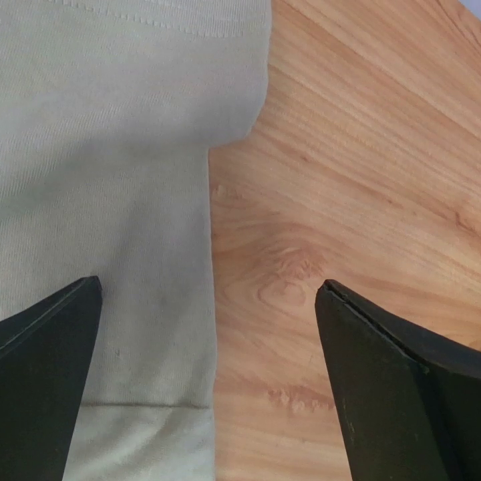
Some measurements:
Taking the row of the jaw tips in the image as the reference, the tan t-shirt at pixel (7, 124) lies above it.
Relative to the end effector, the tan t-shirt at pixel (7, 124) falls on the left.
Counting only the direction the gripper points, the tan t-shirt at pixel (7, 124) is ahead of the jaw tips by 3.2 cm.
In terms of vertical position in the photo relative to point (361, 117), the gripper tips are further down.
